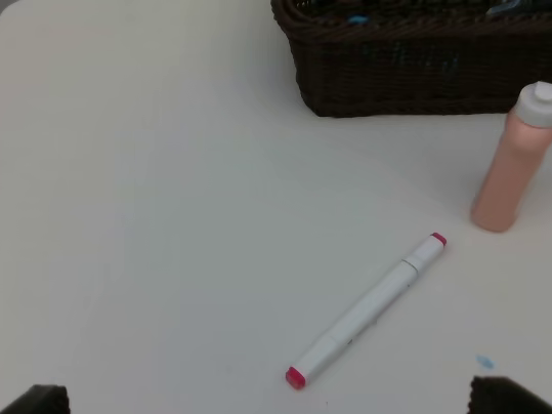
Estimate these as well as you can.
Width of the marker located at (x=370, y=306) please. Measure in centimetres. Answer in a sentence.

A gripper closing on the marker located at (x=370, y=306) needs an opening of about 1.7 cm.

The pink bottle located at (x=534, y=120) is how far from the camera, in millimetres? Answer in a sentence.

Seen from the camera, the pink bottle located at (x=534, y=120) lies at a depth of 396 mm.

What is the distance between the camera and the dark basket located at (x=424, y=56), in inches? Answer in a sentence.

The range from the camera to the dark basket located at (x=424, y=56) is 18.6 in.

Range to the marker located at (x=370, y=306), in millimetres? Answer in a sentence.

The z-distance from the camera to the marker located at (x=370, y=306) is 421 mm.

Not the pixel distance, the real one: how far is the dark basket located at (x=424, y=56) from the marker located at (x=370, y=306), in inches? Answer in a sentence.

The distance of the dark basket located at (x=424, y=56) from the marker located at (x=370, y=306) is about 7.8 in.

